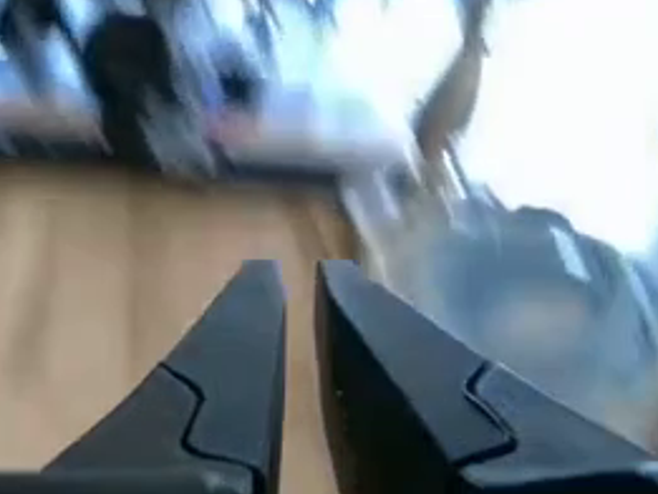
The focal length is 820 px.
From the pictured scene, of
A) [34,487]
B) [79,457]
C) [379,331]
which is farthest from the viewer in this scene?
[379,331]

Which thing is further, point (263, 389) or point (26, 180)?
point (26, 180)

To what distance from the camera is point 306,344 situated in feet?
1.901

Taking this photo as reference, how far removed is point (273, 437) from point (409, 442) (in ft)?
0.049

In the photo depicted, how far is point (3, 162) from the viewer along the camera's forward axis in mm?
694

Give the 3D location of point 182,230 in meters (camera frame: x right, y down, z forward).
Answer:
(-0.122, -0.014, 0.670)

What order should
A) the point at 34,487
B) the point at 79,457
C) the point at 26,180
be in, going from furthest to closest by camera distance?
the point at 26,180 > the point at 79,457 > the point at 34,487

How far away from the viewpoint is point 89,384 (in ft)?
1.616

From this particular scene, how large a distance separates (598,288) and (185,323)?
269 mm

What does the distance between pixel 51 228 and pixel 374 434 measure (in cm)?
58.4

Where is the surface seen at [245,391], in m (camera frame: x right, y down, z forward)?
(-0.007, 0.012, 0.071)

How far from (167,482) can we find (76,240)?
2.007ft

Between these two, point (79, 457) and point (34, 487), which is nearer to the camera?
point (34, 487)

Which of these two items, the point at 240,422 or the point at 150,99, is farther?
the point at 150,99

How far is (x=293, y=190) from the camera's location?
0.779 metres

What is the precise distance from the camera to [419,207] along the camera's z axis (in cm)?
63.1

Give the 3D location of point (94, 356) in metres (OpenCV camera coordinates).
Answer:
(-0.149, 0.069, 0.513)

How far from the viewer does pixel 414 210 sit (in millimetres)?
635

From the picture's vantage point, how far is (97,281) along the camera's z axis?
58.1cm

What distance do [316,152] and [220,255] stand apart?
207 millimetres

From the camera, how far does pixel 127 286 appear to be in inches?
23.11

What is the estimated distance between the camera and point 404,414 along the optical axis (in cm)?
7.8

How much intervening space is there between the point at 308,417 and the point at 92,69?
0.363 metres
